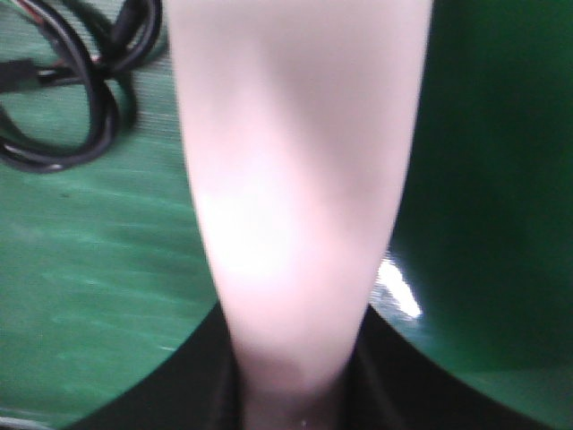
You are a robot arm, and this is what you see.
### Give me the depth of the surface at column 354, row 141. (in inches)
It's 3.0 in away.

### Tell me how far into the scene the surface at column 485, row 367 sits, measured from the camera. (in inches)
7.5 in, roughly.

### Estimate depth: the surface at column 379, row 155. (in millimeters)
I'd say 78 mm.

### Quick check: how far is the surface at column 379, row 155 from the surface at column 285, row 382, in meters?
roughly 0.049 m

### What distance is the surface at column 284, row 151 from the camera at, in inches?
Depth: 3.0 in.

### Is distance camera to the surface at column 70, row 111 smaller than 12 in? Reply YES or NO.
YES

